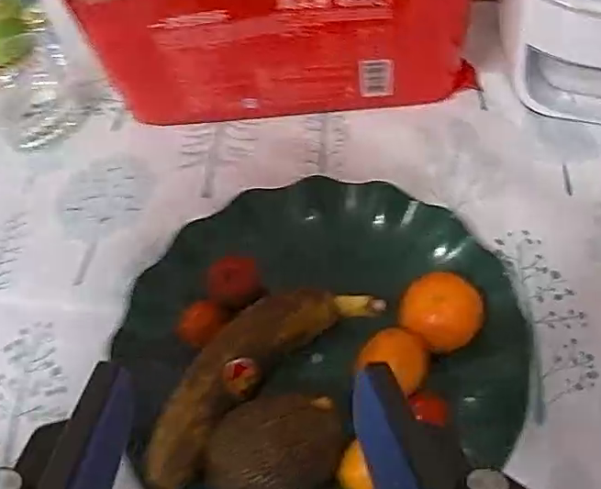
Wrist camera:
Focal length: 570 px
Query: The surface at (10,190) closer than the surface at (497,312)?
Result: Nope
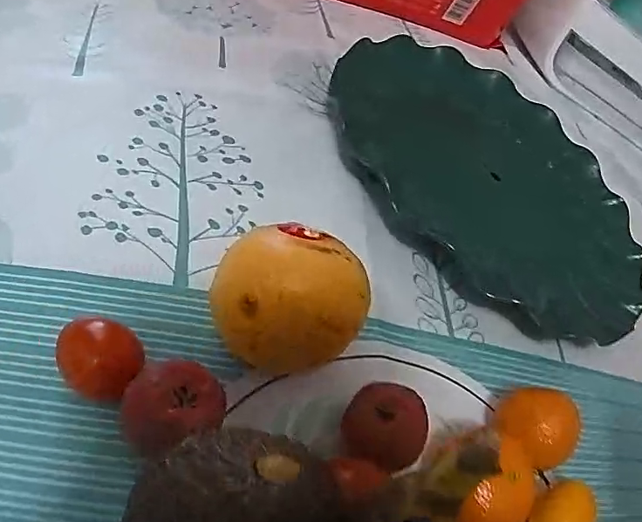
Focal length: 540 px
Query: The surface at (562,15) closer than the surface at (269,216)?
Result: Nope
